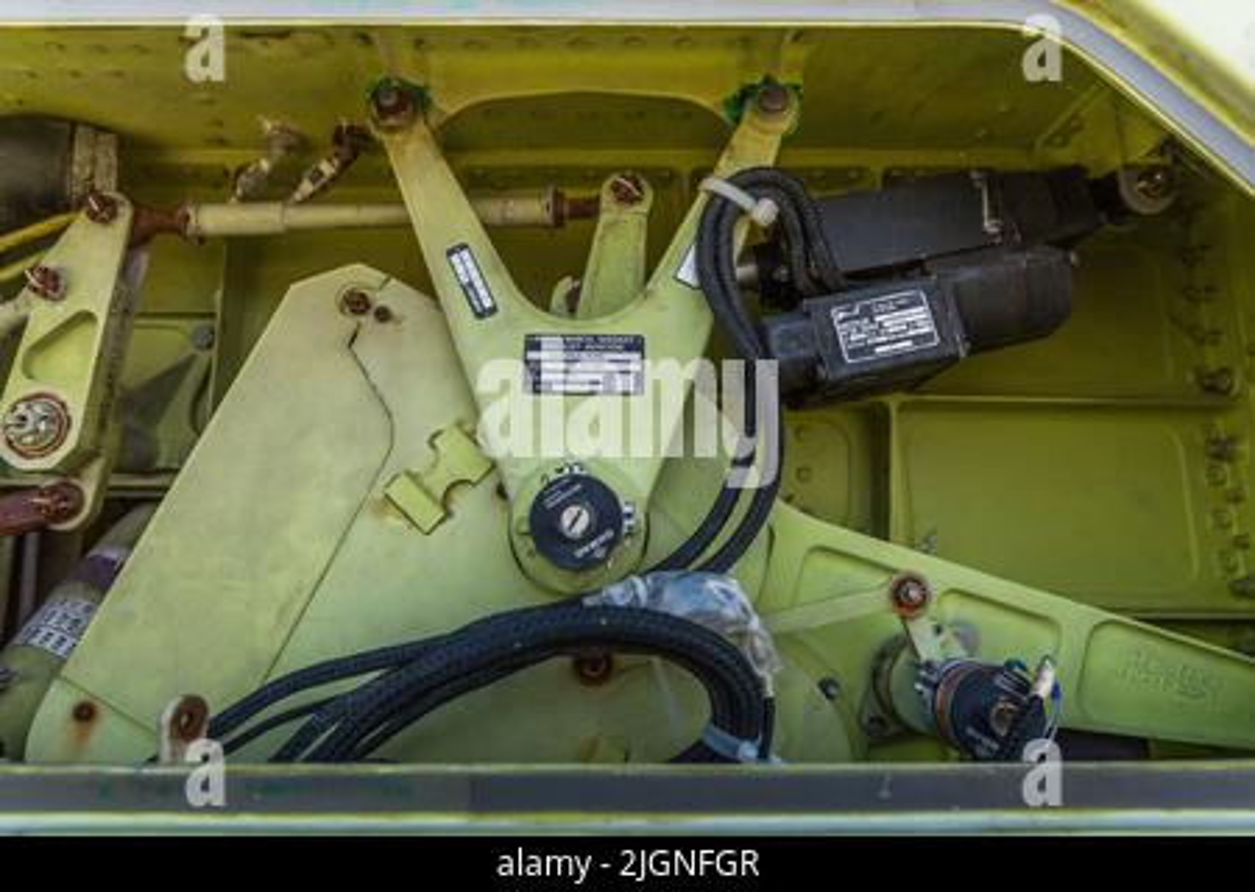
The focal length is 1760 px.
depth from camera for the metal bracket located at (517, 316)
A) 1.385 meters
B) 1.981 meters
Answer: A)
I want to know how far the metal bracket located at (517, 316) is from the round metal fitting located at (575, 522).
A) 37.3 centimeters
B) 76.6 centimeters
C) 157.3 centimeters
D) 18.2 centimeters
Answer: D)
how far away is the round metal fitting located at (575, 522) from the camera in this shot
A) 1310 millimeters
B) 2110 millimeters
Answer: A)
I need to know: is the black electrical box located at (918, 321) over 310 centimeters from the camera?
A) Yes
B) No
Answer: B)
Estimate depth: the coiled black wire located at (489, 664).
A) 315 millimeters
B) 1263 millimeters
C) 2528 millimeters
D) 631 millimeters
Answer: B)
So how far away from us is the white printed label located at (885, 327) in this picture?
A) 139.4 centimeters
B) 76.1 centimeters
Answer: A)
